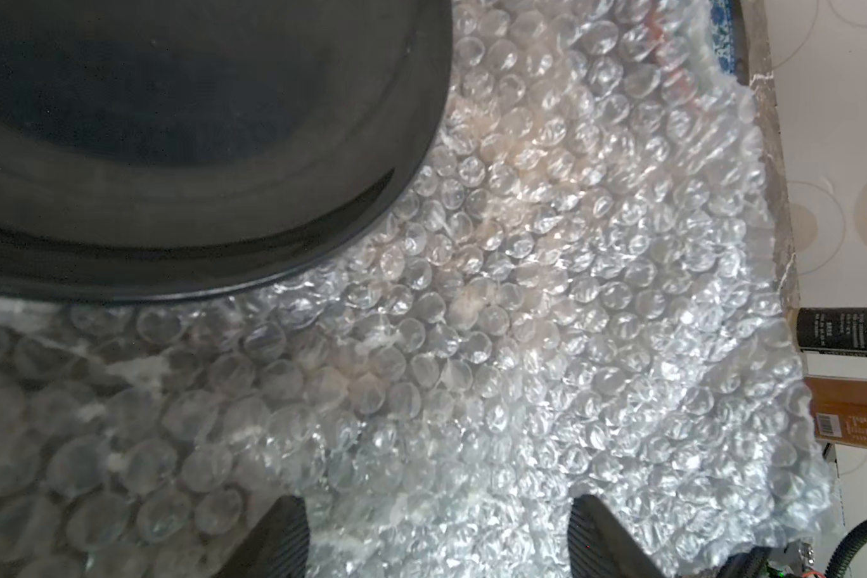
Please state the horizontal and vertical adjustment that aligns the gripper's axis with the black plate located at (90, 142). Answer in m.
Left 0.066 m, up 0.073 m.
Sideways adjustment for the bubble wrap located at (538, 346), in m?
Right 0.040 m.
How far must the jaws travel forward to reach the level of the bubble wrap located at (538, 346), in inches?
About 2.8 in.
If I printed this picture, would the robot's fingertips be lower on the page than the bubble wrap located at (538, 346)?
Yes.
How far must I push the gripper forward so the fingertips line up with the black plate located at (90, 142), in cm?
About 2.2 cm.
